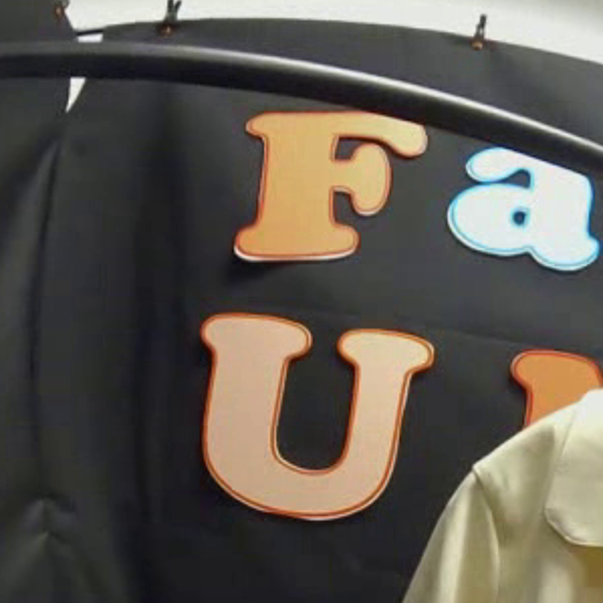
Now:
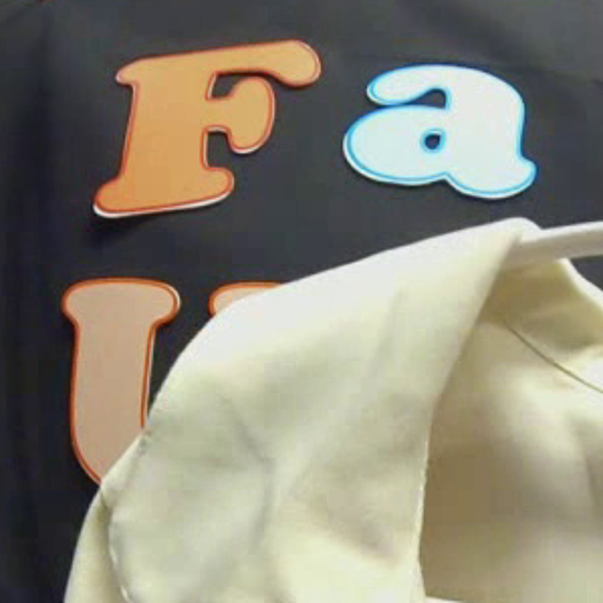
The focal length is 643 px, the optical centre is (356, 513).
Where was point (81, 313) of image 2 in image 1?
[219, 343]
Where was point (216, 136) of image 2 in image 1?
[341, 196]
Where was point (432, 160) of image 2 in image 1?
[519, 234]
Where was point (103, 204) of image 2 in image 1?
[243, 248]
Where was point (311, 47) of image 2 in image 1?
[419, 121]
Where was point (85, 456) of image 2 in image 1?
[218, 471]
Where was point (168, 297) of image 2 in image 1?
[301, 335]
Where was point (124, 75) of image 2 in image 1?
[254, 126]
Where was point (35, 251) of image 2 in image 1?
[167, 279]
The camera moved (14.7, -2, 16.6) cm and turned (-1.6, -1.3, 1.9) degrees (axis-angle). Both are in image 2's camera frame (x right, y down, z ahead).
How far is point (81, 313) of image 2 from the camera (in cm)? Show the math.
Same point in image 1: (219, 343)
Lens distortion: too large to triangulate
Depth by eye ≈ 69.7 cm
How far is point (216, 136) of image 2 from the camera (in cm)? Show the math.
Same point in image 1: (341, 196)
Lens distortion: too large to triangulate
Depth by eye ≈ 65.2 cm
